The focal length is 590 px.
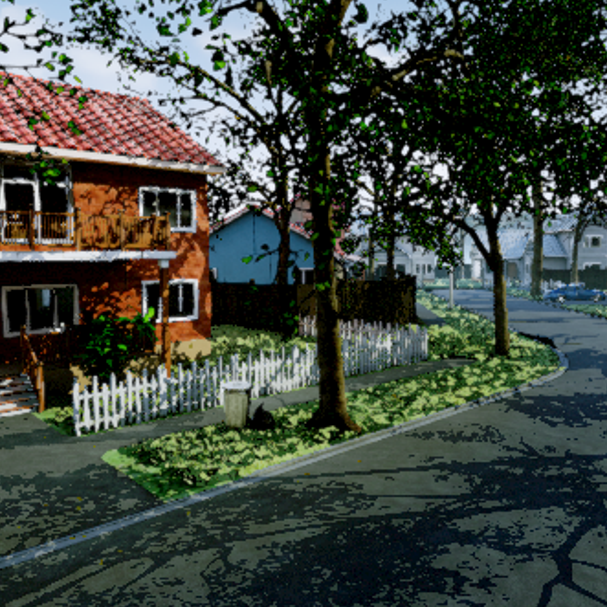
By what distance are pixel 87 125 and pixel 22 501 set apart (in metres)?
13.0

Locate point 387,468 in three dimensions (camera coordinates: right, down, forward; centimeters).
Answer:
(157, 298, 1058)

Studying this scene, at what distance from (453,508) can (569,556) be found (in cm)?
187

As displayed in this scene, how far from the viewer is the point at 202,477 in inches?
413

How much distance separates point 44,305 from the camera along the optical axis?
27.1 meters

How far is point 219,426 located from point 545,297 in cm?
3706

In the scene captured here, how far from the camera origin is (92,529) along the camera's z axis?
8748 millimetres

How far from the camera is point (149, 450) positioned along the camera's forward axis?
11.7m

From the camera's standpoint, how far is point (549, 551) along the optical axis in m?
7.43

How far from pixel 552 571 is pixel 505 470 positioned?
3340mm

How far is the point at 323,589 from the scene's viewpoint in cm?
683

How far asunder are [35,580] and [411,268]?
70.4 meters

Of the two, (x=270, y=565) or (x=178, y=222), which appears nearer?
(x=270, y=565)

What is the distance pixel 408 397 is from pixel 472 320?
19513 mm

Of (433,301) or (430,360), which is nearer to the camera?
(430,360)

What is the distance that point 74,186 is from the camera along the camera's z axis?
17820 mm

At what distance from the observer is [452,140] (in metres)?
9.88

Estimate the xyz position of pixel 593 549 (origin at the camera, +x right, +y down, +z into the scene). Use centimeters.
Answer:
(380, 320, 741)

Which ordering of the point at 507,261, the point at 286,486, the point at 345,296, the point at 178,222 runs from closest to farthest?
the point at 286,486 < the point at 178,222 < the point at 345,296 < the point at 507,261

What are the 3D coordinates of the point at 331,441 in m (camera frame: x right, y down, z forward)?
(0.63, 2.86, 12.28)

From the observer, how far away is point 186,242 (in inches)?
798

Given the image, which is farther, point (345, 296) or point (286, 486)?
point (345, 296)

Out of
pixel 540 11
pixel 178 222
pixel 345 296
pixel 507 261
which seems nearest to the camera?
pixel 540 11
